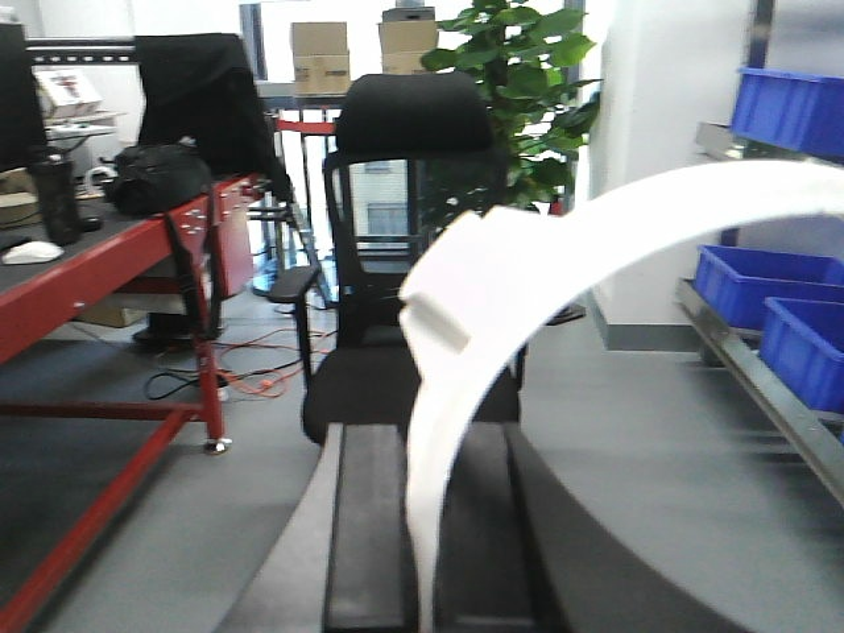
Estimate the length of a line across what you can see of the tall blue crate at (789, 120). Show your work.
Actual size ≈ 16.7 cm
Endpoints: (786, 149), (795, 73)
Apparent size = sqrt((795 - 786)^2 + (149 - 73)^2) = 77 px
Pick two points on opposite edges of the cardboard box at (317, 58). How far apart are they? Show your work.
Actual size ≈ 23.1 cm
Endpoints: (294, 60), (348, 56)
Apparent size = sqrt((348 - 294)^2 + (60 - 56)^2) = 54 px
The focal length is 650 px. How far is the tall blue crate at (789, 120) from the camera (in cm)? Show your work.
Distance = focal length * actual size / apparent size = 650 * 16.7 / 77 = 141.0 cm
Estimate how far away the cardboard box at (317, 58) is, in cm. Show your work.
Distance = focal length * actual size / apparent size = 650 * 23.1 / 54 = 278.1 cm
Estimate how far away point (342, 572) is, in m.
0.08
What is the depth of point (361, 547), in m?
0.08
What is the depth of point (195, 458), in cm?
196.4
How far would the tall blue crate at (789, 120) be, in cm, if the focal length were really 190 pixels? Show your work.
Distance = focal length * actual size / apparent size = 190 * 16.7 / 77 = 41.2 cm
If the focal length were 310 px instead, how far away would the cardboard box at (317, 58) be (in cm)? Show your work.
Distance = focal length * actual size / apparent size = 310 * 23.1 / 54 = 132.6 cm
